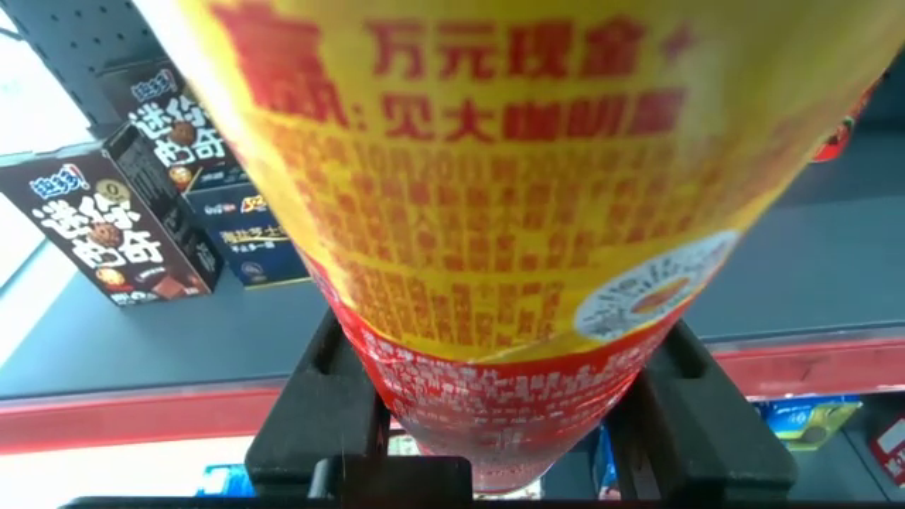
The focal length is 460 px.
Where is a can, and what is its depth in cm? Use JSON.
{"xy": [519, 157], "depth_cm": 3.5}
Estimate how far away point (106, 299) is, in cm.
41.5
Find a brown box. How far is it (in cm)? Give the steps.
Location: (92, 190)
Edges: (58, 150), (205, 293)
Size in the image = sqrt((205 - 58)**2 + (293 - 150)**2) = 205 px
True size ~ 15.0 cm
Depth = focal length * true size / size in the image = 460 * 15.0 / 205 = 33.7 cm
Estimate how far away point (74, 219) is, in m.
0.34
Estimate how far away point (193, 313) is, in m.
0.40
